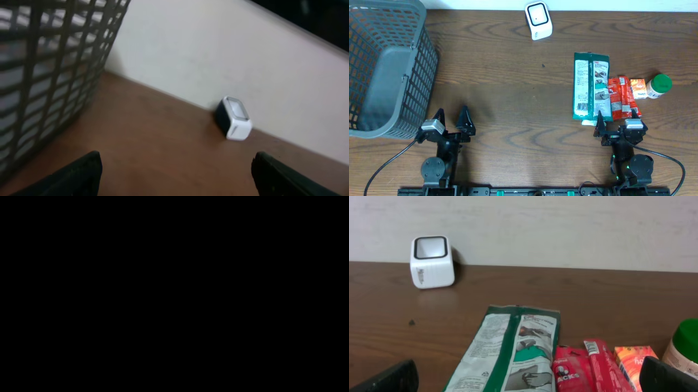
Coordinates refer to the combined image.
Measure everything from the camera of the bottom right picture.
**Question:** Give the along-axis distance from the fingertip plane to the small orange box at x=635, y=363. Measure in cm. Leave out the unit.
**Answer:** 15.5

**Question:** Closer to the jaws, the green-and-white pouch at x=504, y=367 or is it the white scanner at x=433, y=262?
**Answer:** green-and-white pouch

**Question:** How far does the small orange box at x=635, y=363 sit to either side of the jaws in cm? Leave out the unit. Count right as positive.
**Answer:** 14.3

